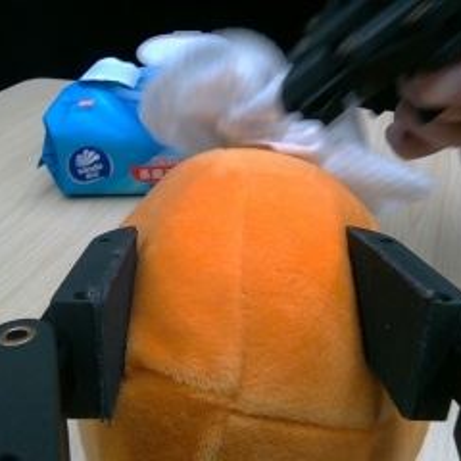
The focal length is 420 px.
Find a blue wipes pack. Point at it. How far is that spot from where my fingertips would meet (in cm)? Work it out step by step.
Where the fingertips would meet: pixel (239, 258), depth ≈ 11.4 cm
Blue wipes pack: pixel (106, 158), depth ≈ 31.0 cm
Ahead = object depth − fingertip depth = 31.0 − 11.4 = 19.6 cm
Right of the fingertips ≈ -8.2 cm
Down from the fingertips ≈ -6.1 cm
Straight-line distance = √(ahead² + right² + down²) = √(19.6² + (-8.2)² + (-6.1)²) = 22.1 cm
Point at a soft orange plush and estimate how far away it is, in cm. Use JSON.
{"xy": [250, 385], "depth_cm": 7.7}
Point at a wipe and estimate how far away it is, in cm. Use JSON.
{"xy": [210, 108], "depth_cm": 14.7}
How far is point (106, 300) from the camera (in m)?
0.071
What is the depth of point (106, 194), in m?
0.339
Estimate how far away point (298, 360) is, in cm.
8.0
